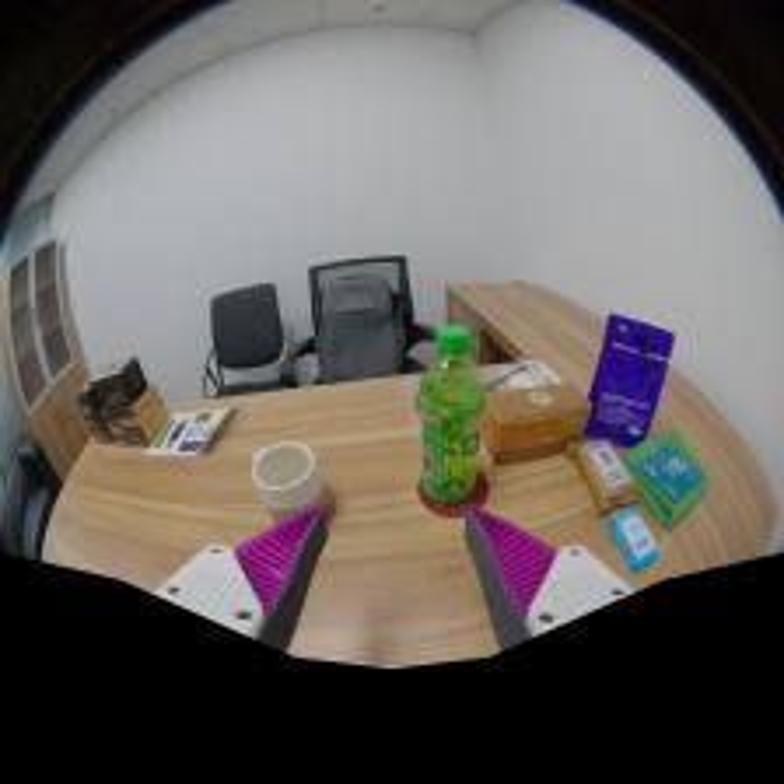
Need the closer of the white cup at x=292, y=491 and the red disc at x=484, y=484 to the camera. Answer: The white cup
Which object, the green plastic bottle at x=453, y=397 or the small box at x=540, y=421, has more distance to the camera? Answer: The small box
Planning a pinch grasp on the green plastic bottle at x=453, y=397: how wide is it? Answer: Around 0.05 m
